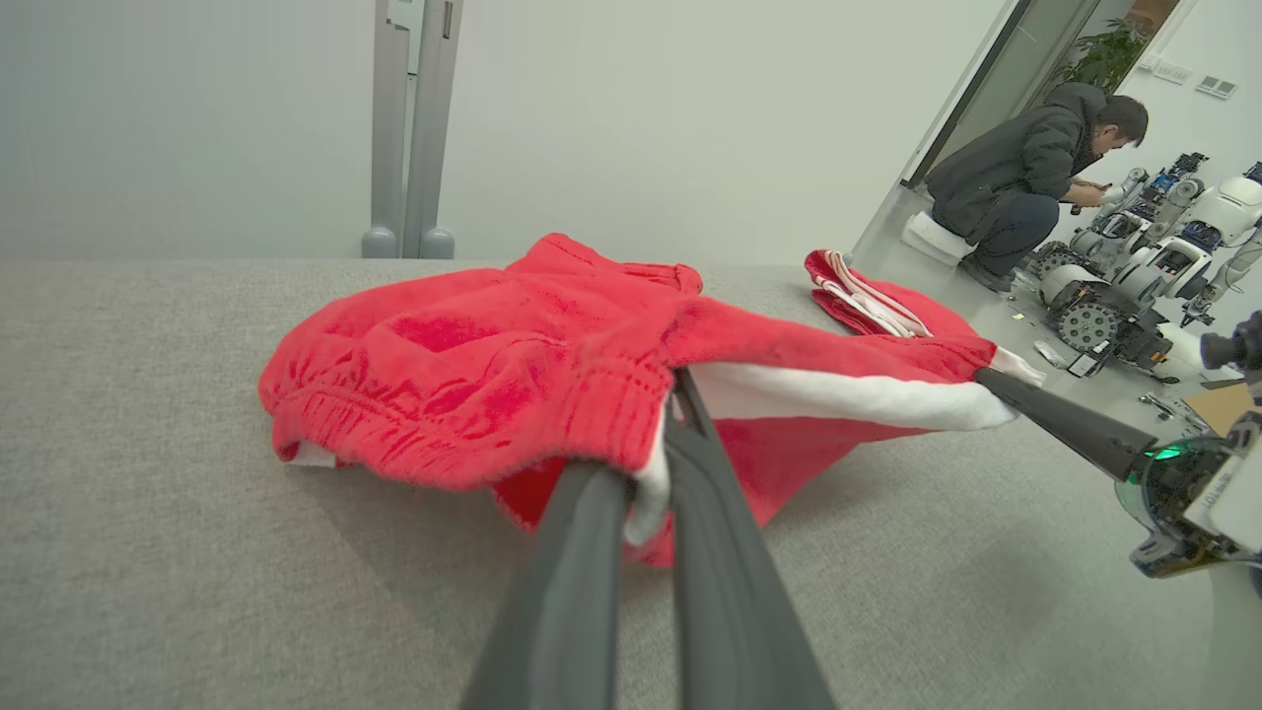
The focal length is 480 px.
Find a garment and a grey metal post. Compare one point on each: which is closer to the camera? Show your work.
Garment: pixel (1022, 161), depth ≈ 199.5 cm
Grey metal post: pixel (427, 240), depth ≈ 62.2 cm
Depths: 62.2 < 199.5
Closer to the camera: grey metal post
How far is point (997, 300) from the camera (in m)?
2.205
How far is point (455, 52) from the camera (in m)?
0.506
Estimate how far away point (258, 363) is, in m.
0.217
